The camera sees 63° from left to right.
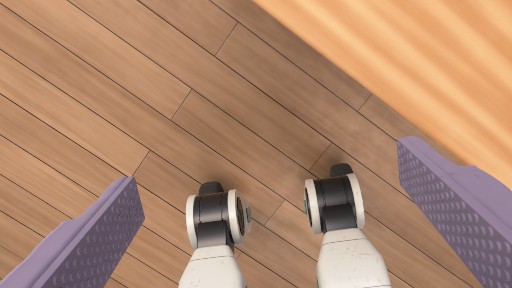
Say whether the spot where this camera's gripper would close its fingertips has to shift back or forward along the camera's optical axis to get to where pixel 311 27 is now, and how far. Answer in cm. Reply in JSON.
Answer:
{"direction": "forward", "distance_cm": 27.1}

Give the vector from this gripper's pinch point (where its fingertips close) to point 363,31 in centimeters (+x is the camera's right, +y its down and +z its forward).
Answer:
(11.8, -14.7, 27.1)

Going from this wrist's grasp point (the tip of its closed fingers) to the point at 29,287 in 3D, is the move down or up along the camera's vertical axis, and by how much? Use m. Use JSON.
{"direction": "down", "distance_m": 0.024}

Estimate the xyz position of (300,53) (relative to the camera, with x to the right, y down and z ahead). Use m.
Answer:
(0.130, -0.265, 1.221)

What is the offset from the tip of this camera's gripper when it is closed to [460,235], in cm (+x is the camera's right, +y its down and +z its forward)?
(6.3, 1.2, -6.9)

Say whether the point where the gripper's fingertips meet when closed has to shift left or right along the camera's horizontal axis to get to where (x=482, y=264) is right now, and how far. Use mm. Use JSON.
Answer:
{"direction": "right", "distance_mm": 62}

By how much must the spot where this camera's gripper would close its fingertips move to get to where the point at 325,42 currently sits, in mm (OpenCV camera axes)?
(75, -135, 276)

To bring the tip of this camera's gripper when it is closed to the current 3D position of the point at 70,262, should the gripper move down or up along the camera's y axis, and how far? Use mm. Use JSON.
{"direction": "down", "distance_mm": 21}

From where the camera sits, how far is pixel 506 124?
506 mm

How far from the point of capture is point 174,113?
128.1 cm

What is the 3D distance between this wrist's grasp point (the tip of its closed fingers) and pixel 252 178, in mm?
1133

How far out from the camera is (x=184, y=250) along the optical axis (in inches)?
55.81

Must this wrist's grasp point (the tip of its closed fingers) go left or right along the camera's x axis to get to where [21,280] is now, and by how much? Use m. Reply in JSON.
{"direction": "left", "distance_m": 0.076}

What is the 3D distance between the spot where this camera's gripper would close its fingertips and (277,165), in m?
1.118

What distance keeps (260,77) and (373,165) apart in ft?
1.479

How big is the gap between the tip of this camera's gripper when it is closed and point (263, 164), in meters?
1.116

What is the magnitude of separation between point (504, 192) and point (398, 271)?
1417 mm

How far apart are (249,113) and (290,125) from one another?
131 millimetres

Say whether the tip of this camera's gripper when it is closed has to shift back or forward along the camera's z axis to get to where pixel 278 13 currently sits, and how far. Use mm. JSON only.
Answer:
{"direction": "forward", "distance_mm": 268}

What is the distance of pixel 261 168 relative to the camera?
1.326 metres
